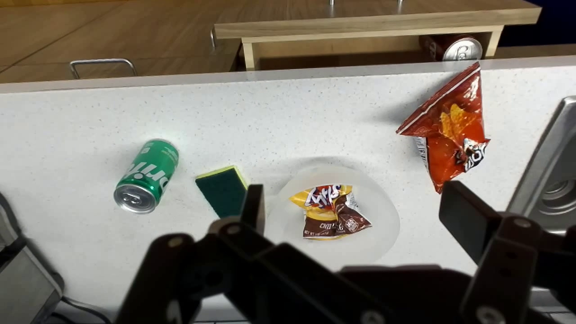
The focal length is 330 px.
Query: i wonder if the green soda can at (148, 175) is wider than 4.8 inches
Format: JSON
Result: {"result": false}
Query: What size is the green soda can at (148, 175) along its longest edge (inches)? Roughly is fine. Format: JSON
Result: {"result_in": 4}
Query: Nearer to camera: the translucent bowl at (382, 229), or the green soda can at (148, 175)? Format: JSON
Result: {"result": "green soda can"}
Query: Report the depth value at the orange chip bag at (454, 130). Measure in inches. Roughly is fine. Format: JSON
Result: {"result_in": 16}
